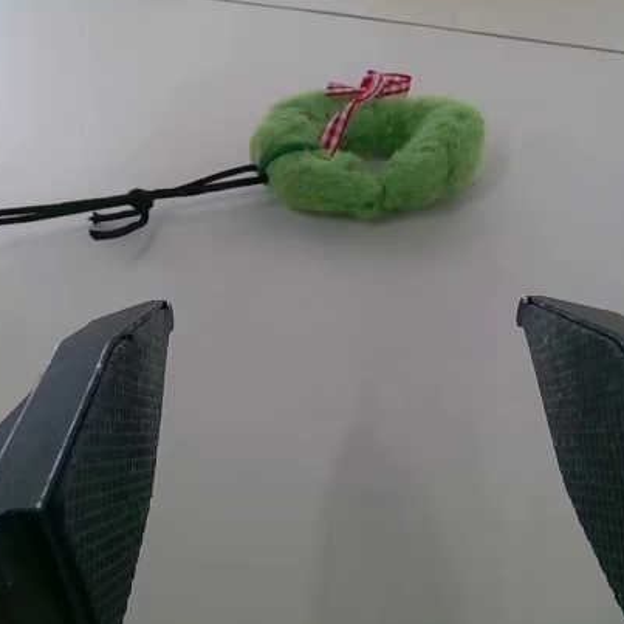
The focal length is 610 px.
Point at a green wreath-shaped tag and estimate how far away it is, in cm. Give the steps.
Pixel: (428, 138)
Endpoints: (251, 150), (478, 161)
Apparent size = √((478 − 251)² + (161 − 150)²) = 227 px
Real size ≈ 7.6 cm
Depth = focal length × real size ÷ apparent size = 610 × 7.6 ÷ 227 = 20.4 cm
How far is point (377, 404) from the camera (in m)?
0.147
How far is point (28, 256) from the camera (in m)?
0.207
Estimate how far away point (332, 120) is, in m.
0.214
